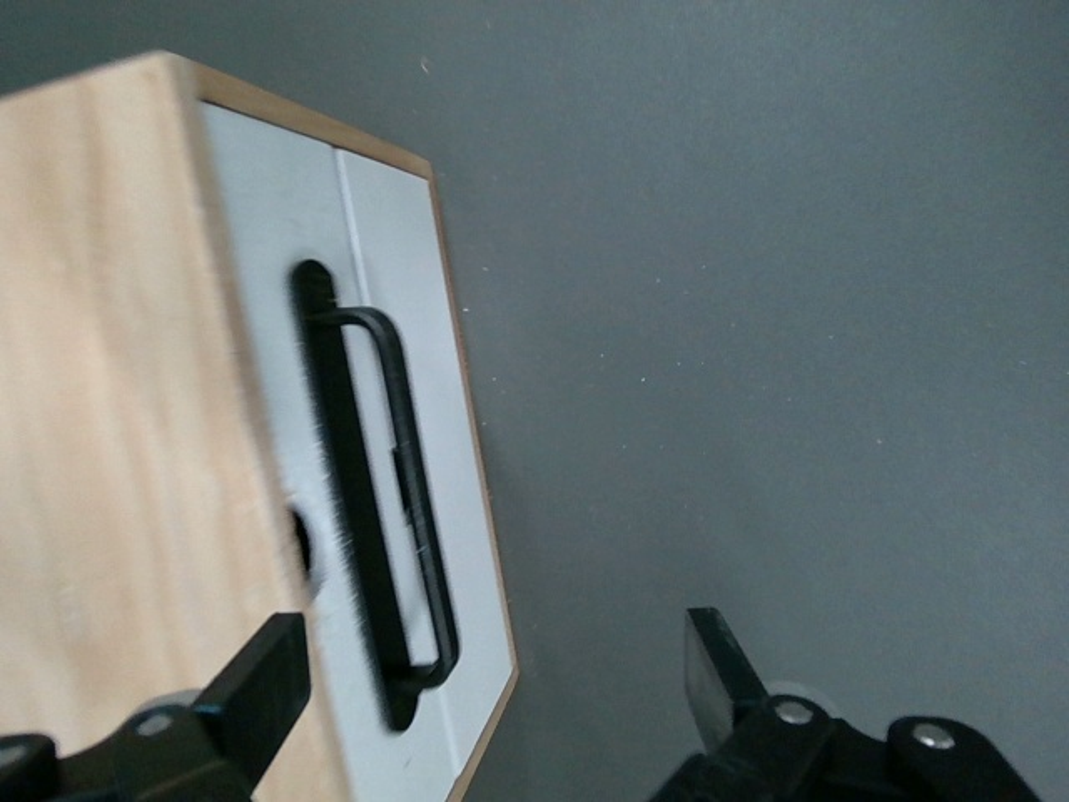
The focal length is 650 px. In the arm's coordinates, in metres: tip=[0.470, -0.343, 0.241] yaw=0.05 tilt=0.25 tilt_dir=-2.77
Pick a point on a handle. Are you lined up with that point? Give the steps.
Handle: at (321, 321)
Where the gripper would land: (619, 441)
Error right in the image: about -0.096 m
Error up in the image: about 0.081 m
Image right, in the arm's axes = (cos(yaw), sin(yaw)) = (cos(0.05), sin(0.05)) = (0.999, 0.050)
Image up, in the arm's axes = (-sin(yaw), cos(yaw)) = (-0.050, 0.999)
Move = error right * image right + error up * image up = -0.096 * (0.999, 0.050) + 0.081 * (-0.050, 0.999) = (-0.100, 0.076) m
New position = tip + move = (0.470, -0.343) + (-0.100, 0.076) = (0.370, -0.267) m
Distance to move = sqrt((-0.100)^2 + 0.076^2) = 0.126 m
Lined up (within 0.02 m)? 0.126 >= 0.02, so no
